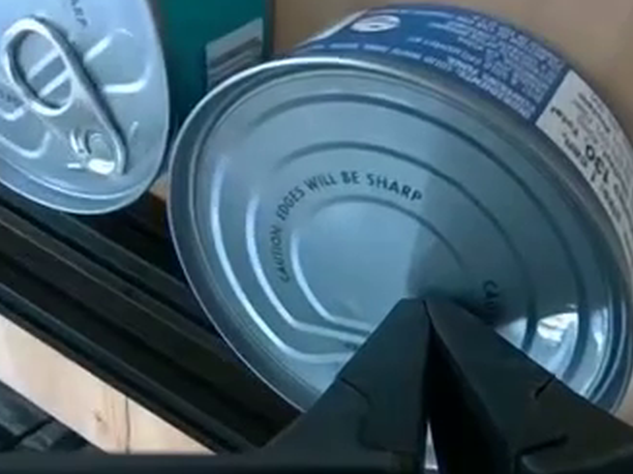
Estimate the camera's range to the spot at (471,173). 9.0 cm.
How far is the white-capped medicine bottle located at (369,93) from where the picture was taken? Can't see any white-capped medicine bottle.
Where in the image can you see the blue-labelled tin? (527,118)
